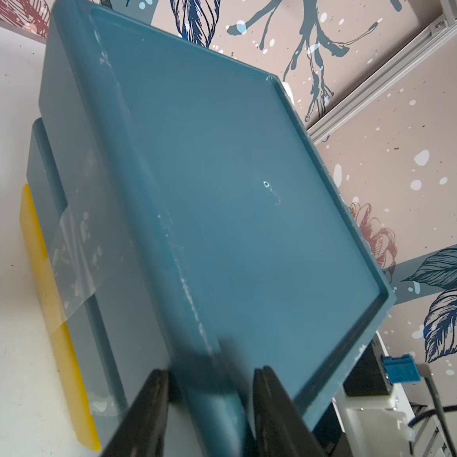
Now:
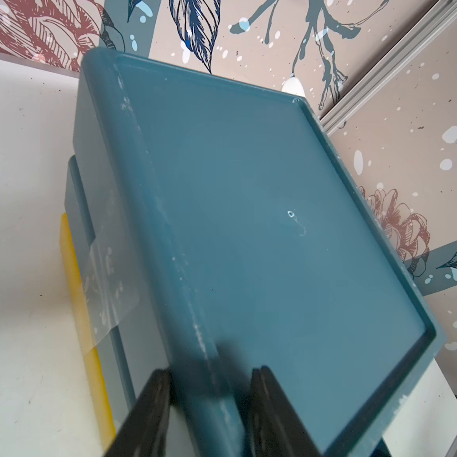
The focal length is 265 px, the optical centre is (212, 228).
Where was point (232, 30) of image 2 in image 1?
[229, 31]
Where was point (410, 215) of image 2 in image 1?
[381, 230]
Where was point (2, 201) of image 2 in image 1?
out of view
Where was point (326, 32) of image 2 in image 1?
[317, 47]
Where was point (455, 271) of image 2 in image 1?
[417, 285]
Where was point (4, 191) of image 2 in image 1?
out of view
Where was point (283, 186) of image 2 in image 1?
[268, 170]
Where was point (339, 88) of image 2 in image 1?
[325, 103]
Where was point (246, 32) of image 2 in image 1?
[242, 35]
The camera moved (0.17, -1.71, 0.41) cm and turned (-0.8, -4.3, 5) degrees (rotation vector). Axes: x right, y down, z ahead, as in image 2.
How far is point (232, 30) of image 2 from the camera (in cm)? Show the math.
Match in image 1: (229, 31)
Lens distortion: small, but non-square pixels can throw off triangulation
Depth ≈ 51.4 cm
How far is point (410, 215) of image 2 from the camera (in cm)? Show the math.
Match in image 1: (381, 230)
Lens distortion: small
With the camera's turn undone = (381, 230) rotated by (0.8, 4.3, -5) degrees = (410, 210)
Disparity in y = 210 - 215 = -5 px, too small to triangulate
Depth ≈ 66.8 cm
